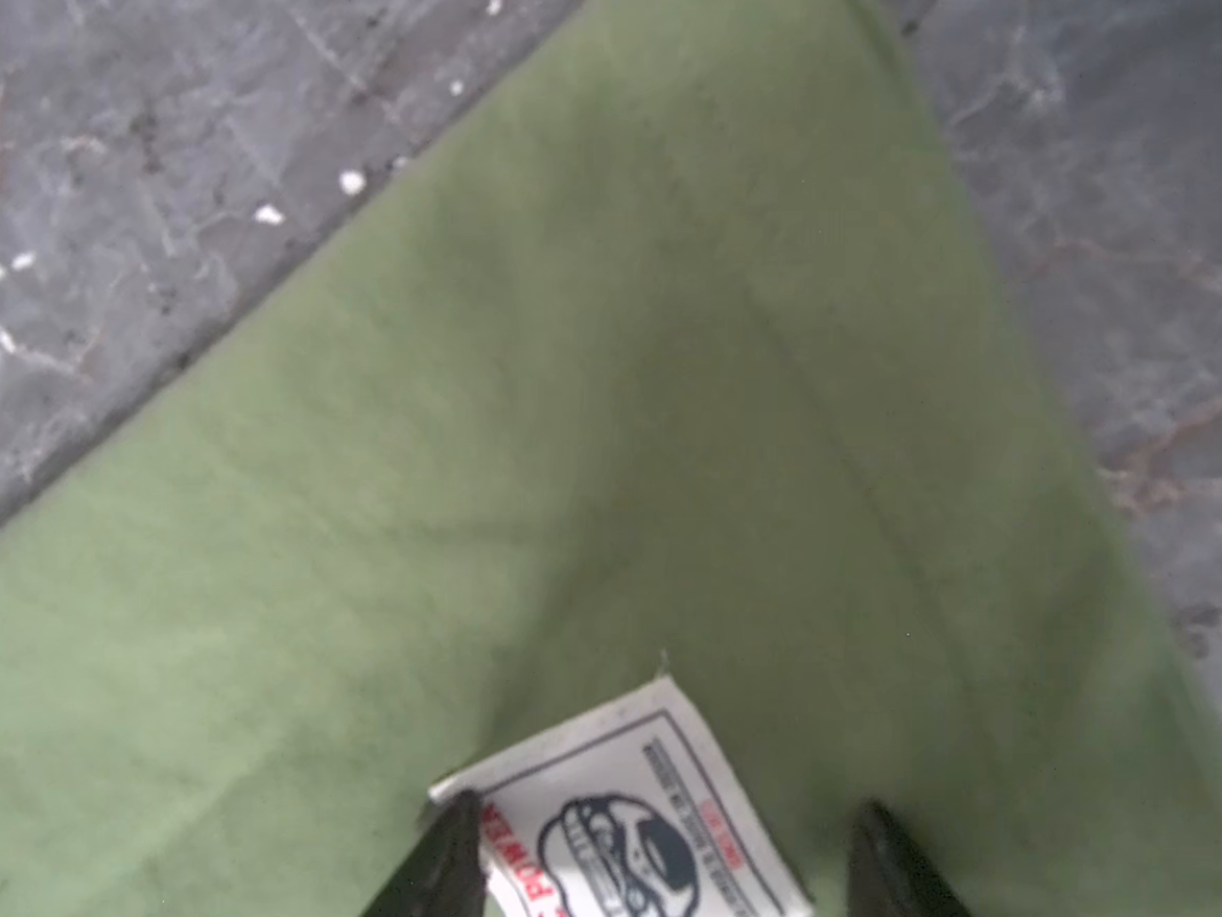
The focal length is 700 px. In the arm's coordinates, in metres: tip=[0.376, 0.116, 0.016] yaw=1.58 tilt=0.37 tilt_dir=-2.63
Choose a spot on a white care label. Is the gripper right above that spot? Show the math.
White care label: at (638, 873)
Spot straight below the gripper: (669, 806)
Offset right in the picture ≈ -0.005 m
Offset up in the picture ≈ -0.011 m
Picture right, in the arm's axes = (cos(yaw), sin(yaw)) = (cos(1.58), sin(1.58)) = (-0.009, 1.000)
Picture up, in the arm's axes = (-sin(yaw), cos(yaw)) = (-1.000, -0.009)
Move = offset right * picture right + offset up * picture up = -0.005 * (-0.009, 1.000) + (-0.011) * (-1.000, -0.009) = (0.011, -0.005) m
New position = tip + move = (0.376, 0.116) + (0.011, -0.005) = (0.387, 0.111) m
Length of the move = sqrt(0.011^2 + (-0.005)^2) = 0.012 m
Lined up (within 0.02 m)? 0.012 < 0.02, so yes
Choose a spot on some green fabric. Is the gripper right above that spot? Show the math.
Green fabric: at (631, 407)
Spot straight below the gripper: (669, 806)
Offset right in the picture ≈ -0.006 m
Offset up in the picture ≈ 0.054 m
Picture right, in the arm's axes = (cos(yaw), sin(yaw)) = (cos(1.58), sin(1.58)) = (-0.009, 1.000)
Picture up, in the arm's axes = (-sin(yaw), cos(yaw)) = (-1.000, -0.009)
Move = offset right * picture right + offset up * picture up = -0.006 * (-0.009, 1.000) + 0.054 * (-1.000, -0.009) = (-0.054, -0.006) m
New position = tip + move = (0.376, 0.116) + (-0.054, -0.006) = (0.322, 0.110) m
Length of the move = sqrt((-0.054)^2 + (-0.006)^2) = 0.054 m
Lined up (within 0.02 m)? 0.054 >= 0.02, so no
